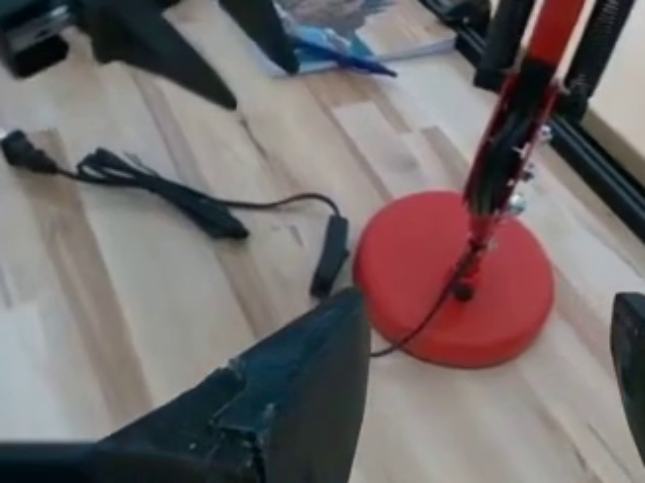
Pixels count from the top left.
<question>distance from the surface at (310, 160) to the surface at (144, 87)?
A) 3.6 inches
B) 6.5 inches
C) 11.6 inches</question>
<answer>B) 6.5 inches</answer>
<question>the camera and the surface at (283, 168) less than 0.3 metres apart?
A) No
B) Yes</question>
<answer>A) No</answer>
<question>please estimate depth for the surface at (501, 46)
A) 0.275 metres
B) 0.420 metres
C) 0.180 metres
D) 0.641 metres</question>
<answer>C) 0.180 metres</answer>
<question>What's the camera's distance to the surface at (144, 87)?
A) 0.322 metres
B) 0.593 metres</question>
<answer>B) 0.593 metres</answer>
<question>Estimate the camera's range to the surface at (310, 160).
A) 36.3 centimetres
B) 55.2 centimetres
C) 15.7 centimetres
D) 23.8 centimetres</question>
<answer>B) 55.2 centimetres</answer>
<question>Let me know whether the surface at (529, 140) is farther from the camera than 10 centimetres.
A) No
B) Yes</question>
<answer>B) Yes</answer>
